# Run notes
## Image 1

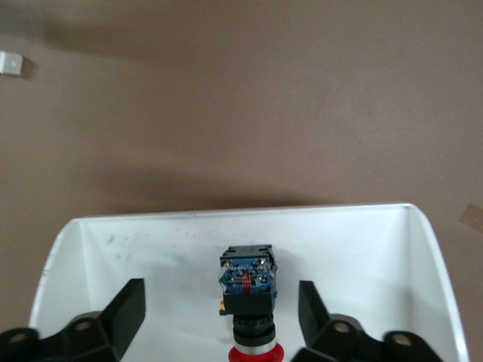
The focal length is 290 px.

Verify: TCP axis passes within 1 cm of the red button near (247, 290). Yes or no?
No.
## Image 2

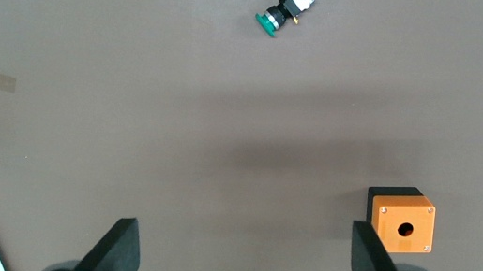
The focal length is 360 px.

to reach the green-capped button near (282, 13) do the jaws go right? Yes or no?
Yes.
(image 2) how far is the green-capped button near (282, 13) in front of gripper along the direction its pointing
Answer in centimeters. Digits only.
34.0
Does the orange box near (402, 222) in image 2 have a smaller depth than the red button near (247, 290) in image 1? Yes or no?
No.
